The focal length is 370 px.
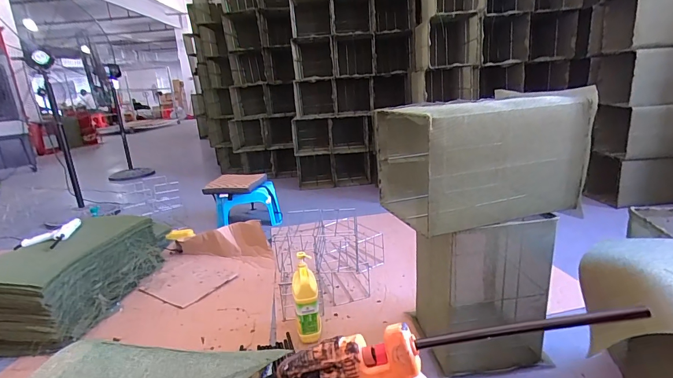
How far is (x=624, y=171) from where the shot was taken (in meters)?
1.93

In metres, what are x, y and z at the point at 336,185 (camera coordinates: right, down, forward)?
(-0.002, -0.024, 2.782)

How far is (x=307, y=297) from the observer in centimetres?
106.1

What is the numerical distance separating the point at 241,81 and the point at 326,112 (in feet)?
2.26

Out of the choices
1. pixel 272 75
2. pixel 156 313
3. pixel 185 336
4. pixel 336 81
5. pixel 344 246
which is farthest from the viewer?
pixel 272 75

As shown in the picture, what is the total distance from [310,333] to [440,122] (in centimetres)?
71.3

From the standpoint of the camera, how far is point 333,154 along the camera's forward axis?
2.62 m

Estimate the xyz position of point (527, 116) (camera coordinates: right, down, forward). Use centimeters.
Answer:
(41.6, -15.8, 79.9)

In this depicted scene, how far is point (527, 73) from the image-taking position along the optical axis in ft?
7.31

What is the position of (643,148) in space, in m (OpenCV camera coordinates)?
(1.585, -0.210, 1.887)

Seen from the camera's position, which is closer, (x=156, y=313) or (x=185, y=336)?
(x=185, y=336)

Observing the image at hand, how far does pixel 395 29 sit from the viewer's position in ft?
7.83

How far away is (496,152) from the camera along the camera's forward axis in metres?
0.79

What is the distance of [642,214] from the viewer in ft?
2.94

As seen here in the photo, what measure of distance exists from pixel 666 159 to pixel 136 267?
257.7 centimetres

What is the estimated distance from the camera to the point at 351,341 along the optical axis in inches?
15.57

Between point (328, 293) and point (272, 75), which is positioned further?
point (272, 75)

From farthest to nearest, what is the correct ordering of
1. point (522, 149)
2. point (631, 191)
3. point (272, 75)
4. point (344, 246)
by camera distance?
1. point (272, 75)
2. point (631, 191)
3. point (344, 246)
4. point (522, 149)

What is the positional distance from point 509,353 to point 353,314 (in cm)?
47.2

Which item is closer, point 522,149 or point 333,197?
point 522,149

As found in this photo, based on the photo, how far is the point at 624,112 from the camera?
6.113 feet

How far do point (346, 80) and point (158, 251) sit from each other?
1.60m

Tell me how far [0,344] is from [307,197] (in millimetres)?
1621
